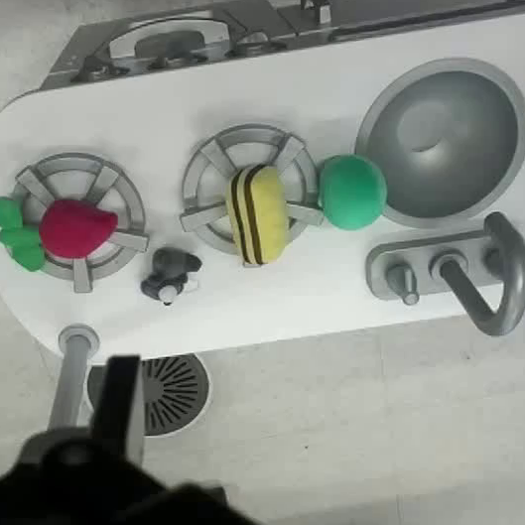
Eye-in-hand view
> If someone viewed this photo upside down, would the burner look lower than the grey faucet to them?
yes
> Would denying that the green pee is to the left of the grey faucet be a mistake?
yes
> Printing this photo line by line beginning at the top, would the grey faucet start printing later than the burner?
yes
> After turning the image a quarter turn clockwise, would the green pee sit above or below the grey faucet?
above
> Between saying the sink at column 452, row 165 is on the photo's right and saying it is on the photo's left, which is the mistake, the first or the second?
the second
